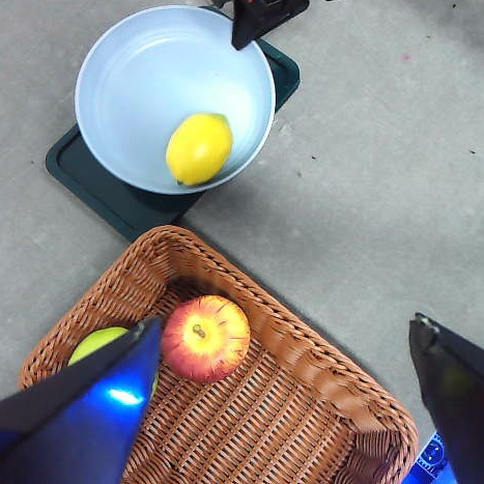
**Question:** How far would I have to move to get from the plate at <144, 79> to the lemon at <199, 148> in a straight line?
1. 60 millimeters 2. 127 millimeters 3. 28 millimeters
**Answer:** 2.

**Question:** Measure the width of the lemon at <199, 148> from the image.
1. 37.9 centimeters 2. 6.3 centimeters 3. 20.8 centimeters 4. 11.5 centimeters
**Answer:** 2.

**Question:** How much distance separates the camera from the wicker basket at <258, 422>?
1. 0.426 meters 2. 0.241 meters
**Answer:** 1.

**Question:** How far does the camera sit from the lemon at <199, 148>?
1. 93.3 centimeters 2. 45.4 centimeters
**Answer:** 2.

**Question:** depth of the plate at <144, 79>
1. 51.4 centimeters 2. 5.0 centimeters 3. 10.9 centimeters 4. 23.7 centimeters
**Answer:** 1.

